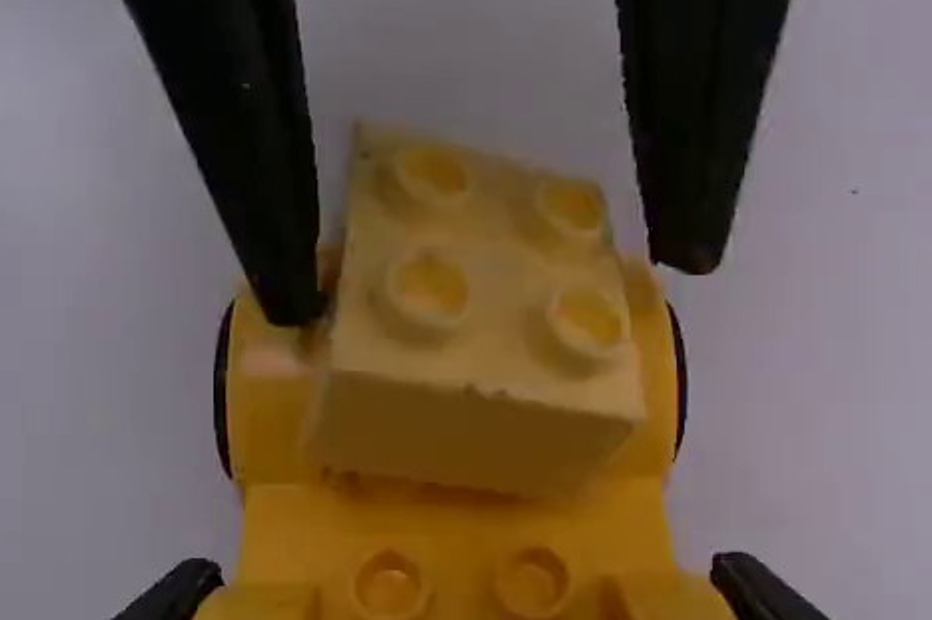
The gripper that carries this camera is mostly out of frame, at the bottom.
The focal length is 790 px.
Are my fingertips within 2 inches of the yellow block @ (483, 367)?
Yes

